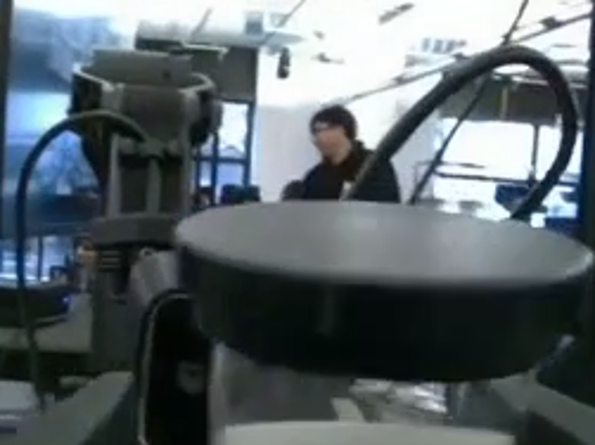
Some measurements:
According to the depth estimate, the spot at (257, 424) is 89mm from the camera.
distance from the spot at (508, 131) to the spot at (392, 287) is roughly 4544mm
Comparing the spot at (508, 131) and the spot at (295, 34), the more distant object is the spot at (295, 34).
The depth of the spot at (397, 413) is 87mm.
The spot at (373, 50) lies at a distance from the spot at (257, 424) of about 5333mm.
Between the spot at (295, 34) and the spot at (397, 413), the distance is 5327mm.
